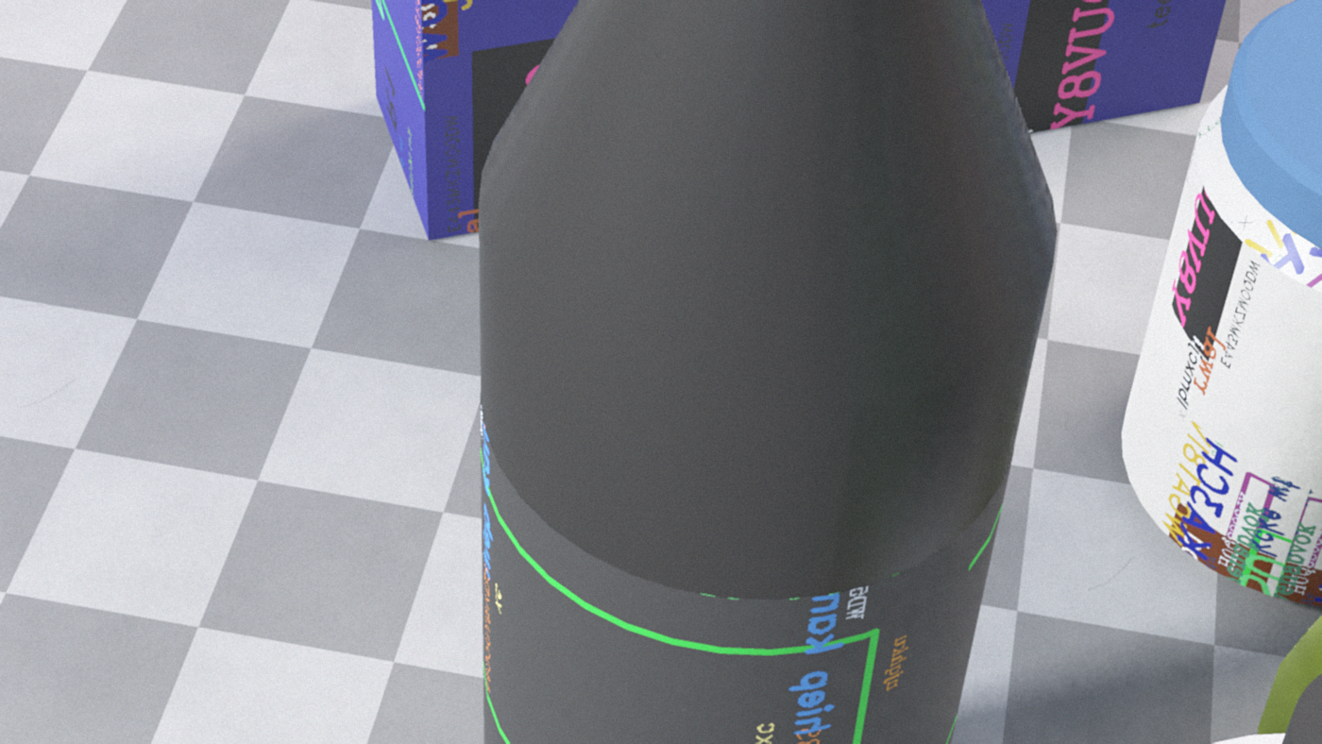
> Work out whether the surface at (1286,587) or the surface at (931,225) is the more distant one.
The surface at (1286,587) is further away.
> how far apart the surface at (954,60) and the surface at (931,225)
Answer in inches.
It's about 0.8 inches.
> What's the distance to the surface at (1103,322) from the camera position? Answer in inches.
Maybe 23.0 inches.
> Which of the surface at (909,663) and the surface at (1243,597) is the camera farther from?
I think the surface at (1243,597).
